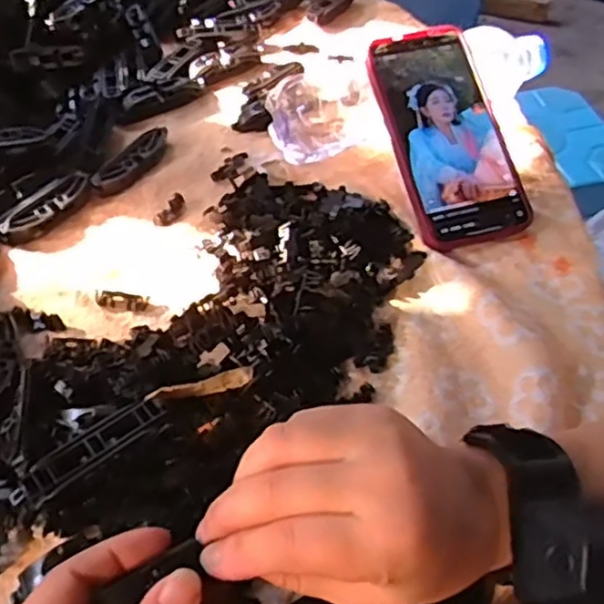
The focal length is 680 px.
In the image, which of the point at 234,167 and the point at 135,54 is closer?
the point at 234,167

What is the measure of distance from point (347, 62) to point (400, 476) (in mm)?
462

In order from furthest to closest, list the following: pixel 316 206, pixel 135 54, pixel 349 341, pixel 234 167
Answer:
pixel 135 54, pixel 234 167, pixel 316 206, pixel 349 341

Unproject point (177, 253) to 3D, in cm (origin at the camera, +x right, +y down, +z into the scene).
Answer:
(-8.3, -3.2, 45.0)

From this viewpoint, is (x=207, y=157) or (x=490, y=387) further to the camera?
(x=207, y=157)

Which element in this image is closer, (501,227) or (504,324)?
(504,324)

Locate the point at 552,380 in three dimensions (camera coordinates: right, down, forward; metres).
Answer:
(0.138, 0.043, 0.375)

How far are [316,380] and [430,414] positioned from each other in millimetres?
64

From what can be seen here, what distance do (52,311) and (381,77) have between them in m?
0.273

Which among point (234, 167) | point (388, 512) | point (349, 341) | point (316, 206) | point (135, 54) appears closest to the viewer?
point (388, 512)

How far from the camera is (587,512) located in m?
0.270

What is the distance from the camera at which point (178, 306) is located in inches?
16.52

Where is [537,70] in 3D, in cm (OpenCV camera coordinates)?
(19.0, -18.7, 55.3)

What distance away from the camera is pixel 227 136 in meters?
0.538

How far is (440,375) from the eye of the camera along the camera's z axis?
386 mm

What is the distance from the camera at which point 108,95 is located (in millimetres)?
554

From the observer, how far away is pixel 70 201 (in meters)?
0.477

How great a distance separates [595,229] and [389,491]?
32.08 inches

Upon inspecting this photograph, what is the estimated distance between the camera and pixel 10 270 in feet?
1.452

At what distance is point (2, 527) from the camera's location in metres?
0.325

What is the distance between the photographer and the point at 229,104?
561mm

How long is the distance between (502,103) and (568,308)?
22.2 cm

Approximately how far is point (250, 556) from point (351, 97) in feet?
1.322
